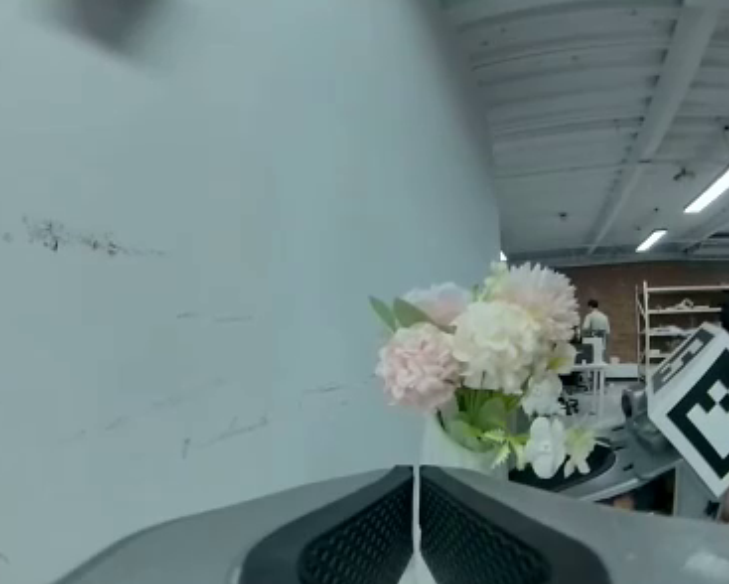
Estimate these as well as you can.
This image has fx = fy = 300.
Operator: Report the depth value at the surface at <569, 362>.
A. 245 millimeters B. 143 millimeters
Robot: B. 143 millimeters
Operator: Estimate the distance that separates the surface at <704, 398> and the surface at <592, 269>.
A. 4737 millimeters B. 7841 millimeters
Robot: A. 4737 millimeters
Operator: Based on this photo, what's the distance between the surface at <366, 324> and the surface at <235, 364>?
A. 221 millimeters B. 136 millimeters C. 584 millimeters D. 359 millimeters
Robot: A. 221 millimeters
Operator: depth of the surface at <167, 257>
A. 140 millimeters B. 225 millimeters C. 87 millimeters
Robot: B. 225 millimeters
